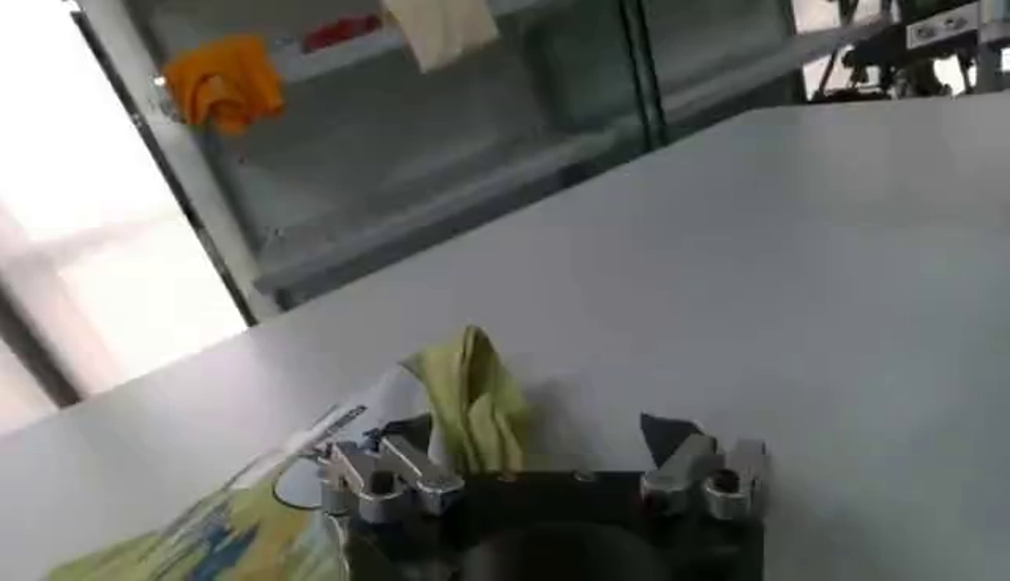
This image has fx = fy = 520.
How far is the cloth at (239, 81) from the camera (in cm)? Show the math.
Real span ≈ 18.1 cm
Endpoints: (180, 107), (272, 67)
Apparent span = √((272 - 180)² + (107 - 67)²) = 100 px
Depth = focal length × real span / apparent span = 520 × 18.1 / 100 = 94.1 cm
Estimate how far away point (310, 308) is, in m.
0.58
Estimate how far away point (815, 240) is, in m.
0.36
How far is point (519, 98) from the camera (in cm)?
155.1
